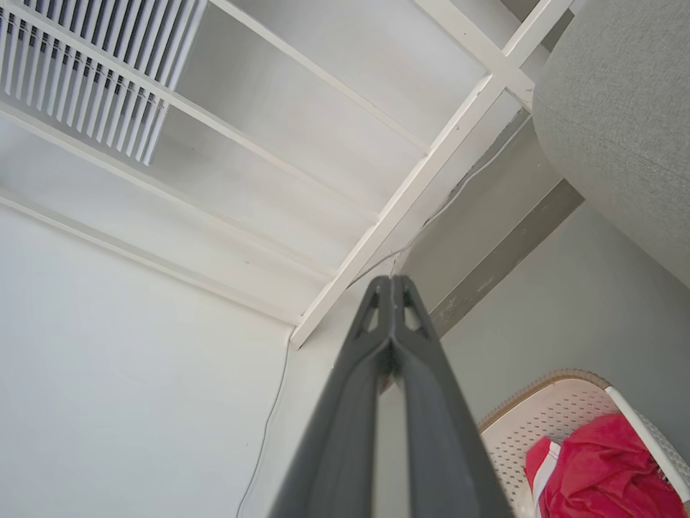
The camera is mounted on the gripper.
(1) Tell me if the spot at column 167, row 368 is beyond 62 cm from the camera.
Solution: yep
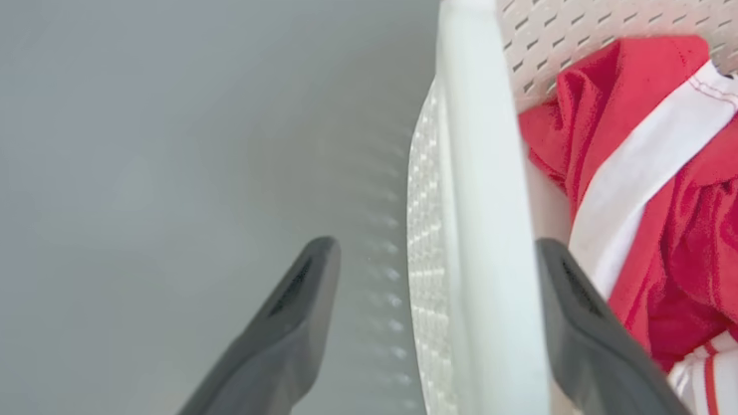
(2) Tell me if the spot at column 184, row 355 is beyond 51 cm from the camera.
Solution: nope
